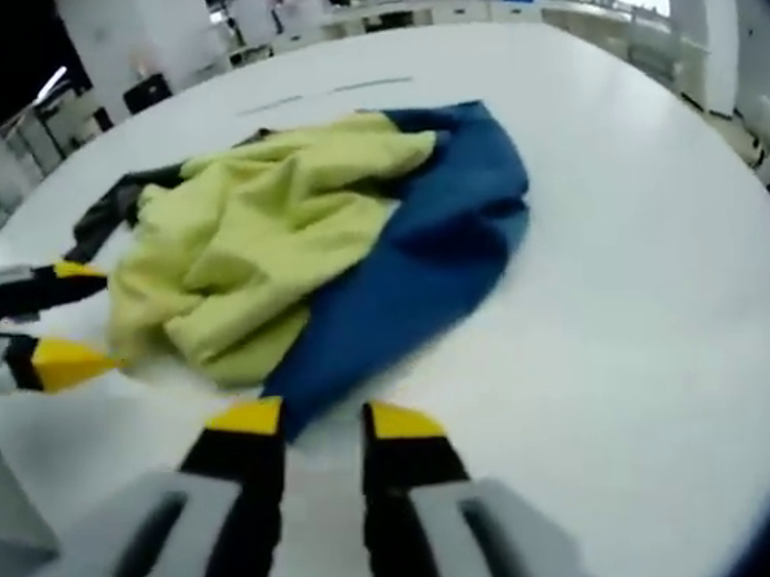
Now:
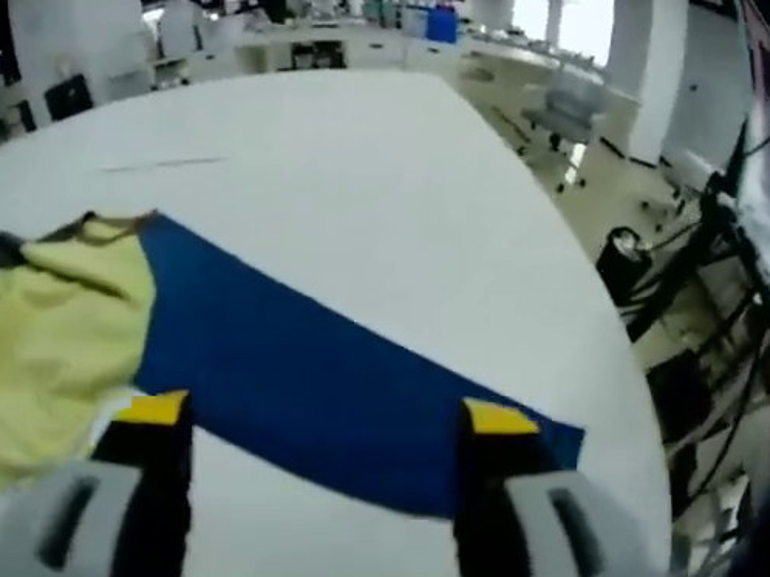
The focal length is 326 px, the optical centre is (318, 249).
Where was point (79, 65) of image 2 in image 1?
[156, 64]
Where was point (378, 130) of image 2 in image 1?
[539, 55]
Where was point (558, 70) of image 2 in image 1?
[631, 22]
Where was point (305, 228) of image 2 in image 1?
[547, 114]
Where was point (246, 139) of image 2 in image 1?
[417, 64]
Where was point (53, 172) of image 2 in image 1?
[174, 129]
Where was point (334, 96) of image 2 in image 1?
[473, 36]
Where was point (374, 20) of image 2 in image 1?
out of view
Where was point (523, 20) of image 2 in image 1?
out of view
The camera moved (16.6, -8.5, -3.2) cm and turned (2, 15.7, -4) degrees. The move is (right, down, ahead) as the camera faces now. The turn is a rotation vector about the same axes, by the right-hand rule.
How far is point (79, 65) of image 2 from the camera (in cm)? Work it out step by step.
In image 1: (156, 64)
Lens distortion: too large to triangulate
Estimated depth ≈ 180.7 cm
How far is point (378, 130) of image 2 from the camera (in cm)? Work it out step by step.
In image 1: (539, 55)
Lens distortion: too large to triangulate
Estimated depth ≈ 48.8 cm
